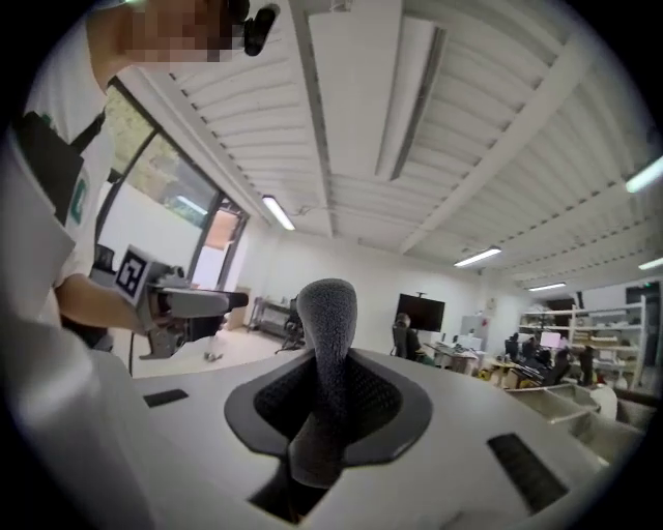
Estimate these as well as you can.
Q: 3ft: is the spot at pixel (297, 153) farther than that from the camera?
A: Yes.
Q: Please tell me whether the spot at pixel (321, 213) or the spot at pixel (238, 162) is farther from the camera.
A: The spot at pixel (321, 213).
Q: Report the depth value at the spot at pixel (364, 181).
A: 6.7ft.
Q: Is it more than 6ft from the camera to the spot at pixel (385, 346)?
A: Yes.
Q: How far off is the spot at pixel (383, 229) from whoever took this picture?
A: 10.6ft.
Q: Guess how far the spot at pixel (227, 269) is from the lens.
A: 10.1ft.
